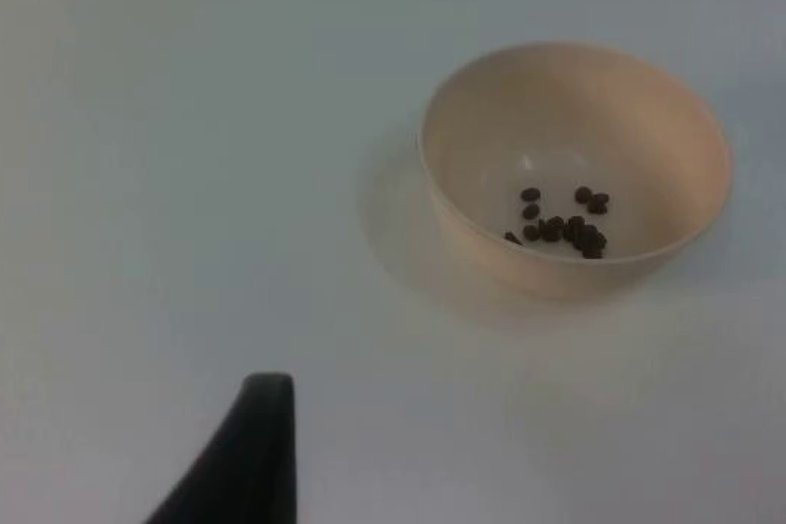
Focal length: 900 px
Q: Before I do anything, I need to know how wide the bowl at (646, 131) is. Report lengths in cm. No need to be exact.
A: 14 centimeters
